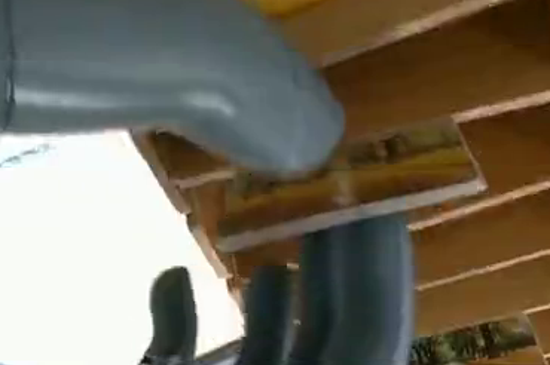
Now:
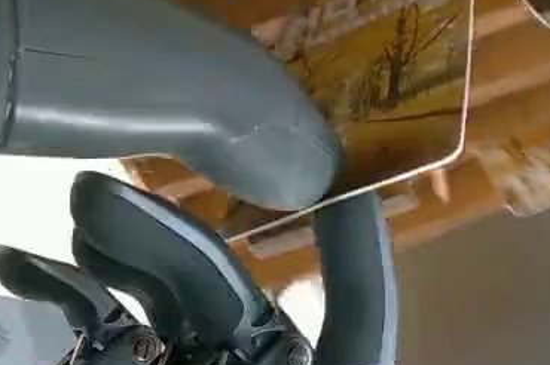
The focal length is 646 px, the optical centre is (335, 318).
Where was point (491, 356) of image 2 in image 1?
out of view
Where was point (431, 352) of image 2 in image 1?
out of view
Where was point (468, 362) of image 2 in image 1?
out of view
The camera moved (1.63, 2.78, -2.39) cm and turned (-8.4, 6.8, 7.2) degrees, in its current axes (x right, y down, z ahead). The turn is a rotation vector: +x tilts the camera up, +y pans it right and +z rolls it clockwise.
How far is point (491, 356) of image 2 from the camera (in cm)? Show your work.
Same point in image 1: out of view, so can't triangulate
Depth ≈ 37.0 cm
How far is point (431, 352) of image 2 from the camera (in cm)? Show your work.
Same point in image 1: out of view, so can't triangulate
Depth ≈ 37.9 cm
